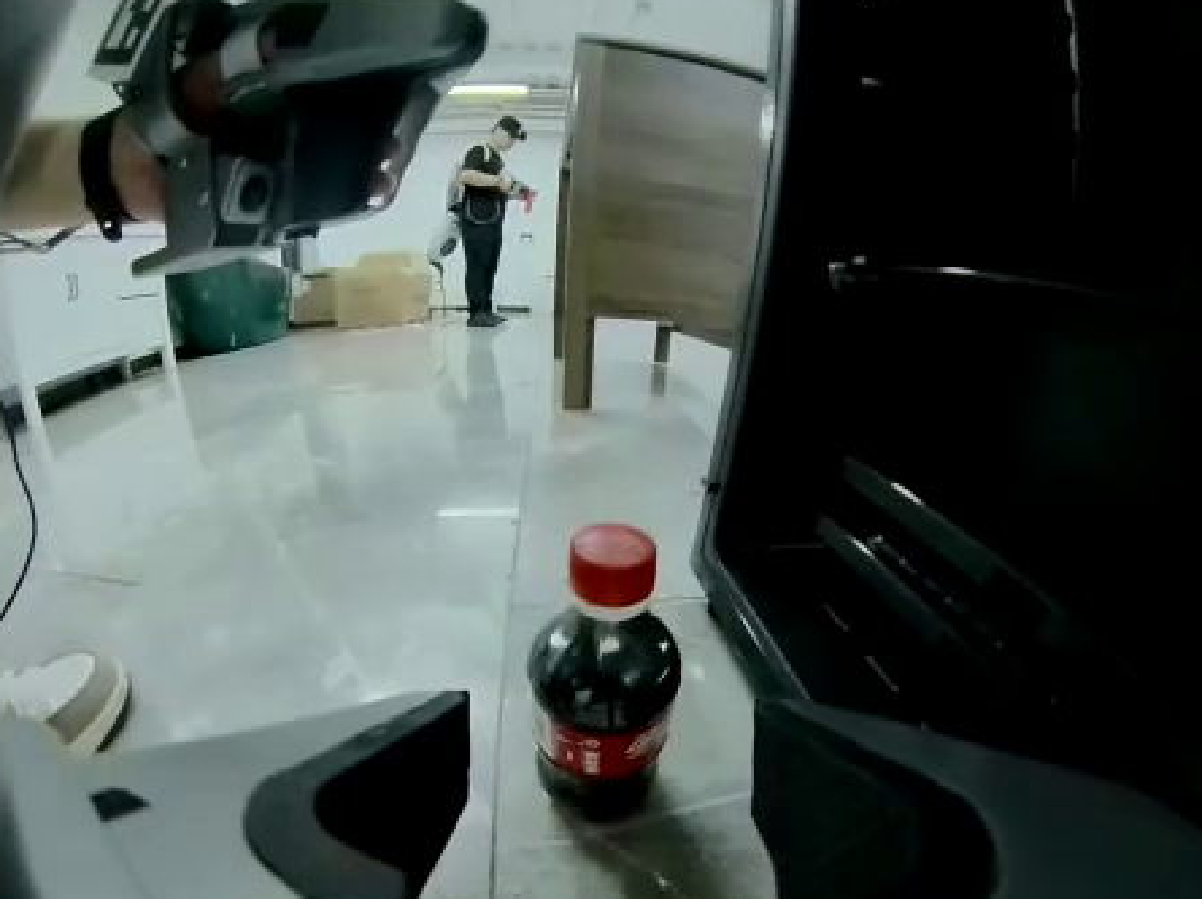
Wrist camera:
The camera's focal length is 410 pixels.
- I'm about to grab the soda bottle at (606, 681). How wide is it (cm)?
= 5.8
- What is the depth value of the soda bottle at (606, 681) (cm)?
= 13.5
